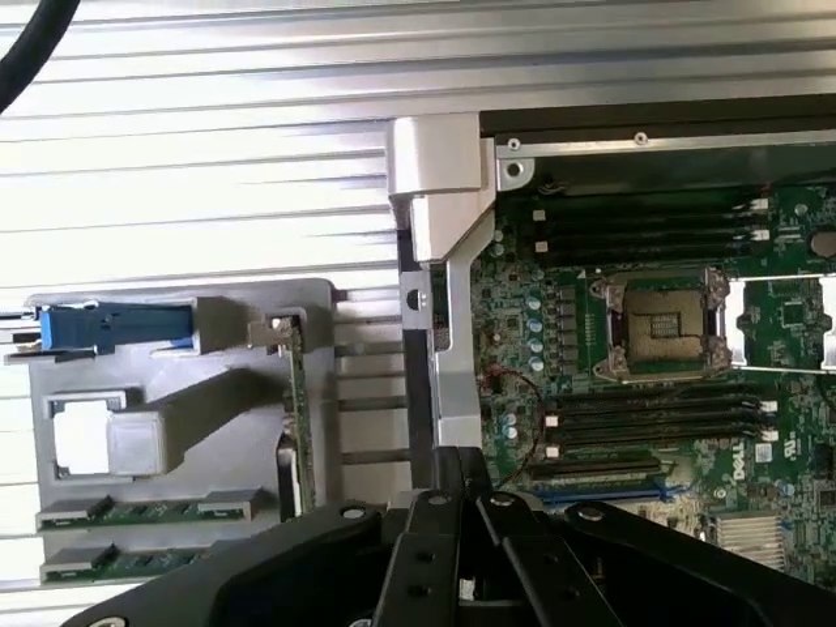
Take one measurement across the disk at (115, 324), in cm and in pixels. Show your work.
True size ≈ 2.2 cm
Edge pixels: (115, 302), (115, 346)
Size in the image = 346 - 302 = 44 px
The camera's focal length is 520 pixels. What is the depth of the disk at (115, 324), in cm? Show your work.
Depth = focal length · true size / size in the image = 520 · 2.2 / 44 = 26.0 cm
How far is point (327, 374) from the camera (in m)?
0.371
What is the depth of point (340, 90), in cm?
36.5
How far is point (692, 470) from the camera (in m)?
0.362
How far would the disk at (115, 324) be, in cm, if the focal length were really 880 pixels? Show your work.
Depth = focal length · true size / size in the image = 880 · 2.2 / 44 = 44.0 cm
